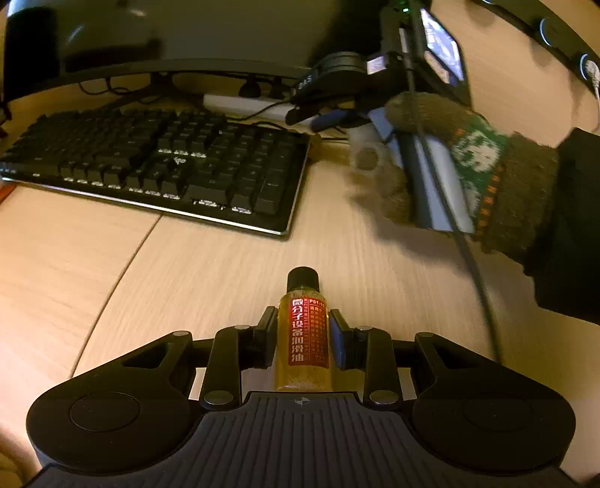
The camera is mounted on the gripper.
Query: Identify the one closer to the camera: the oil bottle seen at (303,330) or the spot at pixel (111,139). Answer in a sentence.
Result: The oil bottle seen at (303,330) is closer.
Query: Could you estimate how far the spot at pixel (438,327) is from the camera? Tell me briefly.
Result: Close to 0.184m.
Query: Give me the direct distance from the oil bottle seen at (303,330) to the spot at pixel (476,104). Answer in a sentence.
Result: That's roughly 0.500m.
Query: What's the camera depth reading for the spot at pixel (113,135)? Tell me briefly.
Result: 0.233m, roughly.
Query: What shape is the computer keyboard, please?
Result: A long rectangle
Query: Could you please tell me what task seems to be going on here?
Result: Gripping a small bottle
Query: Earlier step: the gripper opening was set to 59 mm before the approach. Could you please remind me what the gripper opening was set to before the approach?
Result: 59 mm
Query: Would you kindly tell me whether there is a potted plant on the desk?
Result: No, there is no potted plant on the desk.
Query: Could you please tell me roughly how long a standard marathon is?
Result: About 42.2 kilometres
